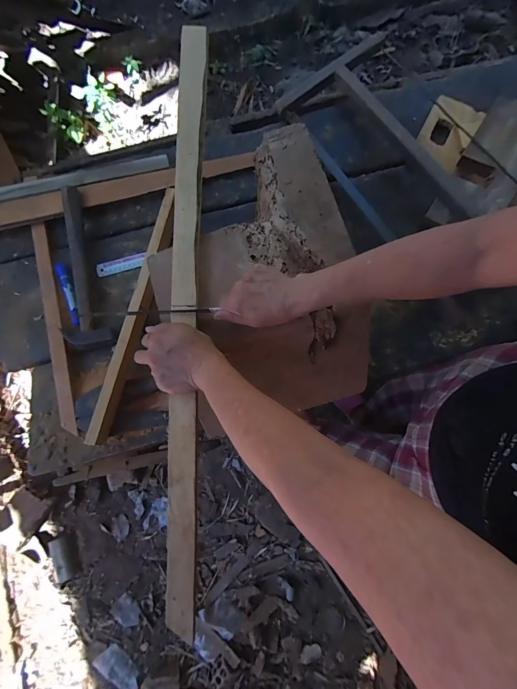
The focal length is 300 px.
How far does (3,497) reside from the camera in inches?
43.45

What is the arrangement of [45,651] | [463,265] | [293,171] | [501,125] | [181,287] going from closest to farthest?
[463,265], [181,287], [293,171], [501,125], [45,651]

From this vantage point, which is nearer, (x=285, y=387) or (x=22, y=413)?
(x=285, y=387)

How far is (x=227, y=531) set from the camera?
112.5cm

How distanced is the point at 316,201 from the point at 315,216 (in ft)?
0.086

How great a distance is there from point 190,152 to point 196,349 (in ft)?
1.084

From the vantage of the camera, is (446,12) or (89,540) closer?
(89,540)

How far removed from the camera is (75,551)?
1.064 m

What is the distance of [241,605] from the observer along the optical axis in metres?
1.106

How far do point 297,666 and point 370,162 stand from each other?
1.617 meters

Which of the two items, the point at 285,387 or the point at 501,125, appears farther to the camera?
the point at 501,125

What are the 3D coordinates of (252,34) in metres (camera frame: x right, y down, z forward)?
(-0.028, -1.501, 1.463)

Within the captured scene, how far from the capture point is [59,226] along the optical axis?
649mm

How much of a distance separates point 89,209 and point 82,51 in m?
1.449

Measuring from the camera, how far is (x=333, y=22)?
1.474 meters

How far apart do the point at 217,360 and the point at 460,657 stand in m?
0.296

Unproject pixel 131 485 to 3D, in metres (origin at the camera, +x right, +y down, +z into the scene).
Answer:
(-0.479, 0.533, 1.140)

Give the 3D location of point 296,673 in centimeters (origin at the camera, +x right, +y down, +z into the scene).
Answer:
(13.4, 117.0, 107.3)

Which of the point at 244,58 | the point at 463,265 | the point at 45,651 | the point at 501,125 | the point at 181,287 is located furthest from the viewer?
the point at 244,58

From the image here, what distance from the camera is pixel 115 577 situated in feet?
3.513

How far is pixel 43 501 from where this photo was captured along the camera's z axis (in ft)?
3.450

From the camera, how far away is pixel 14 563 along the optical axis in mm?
1043

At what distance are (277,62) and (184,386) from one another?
5.908 feet
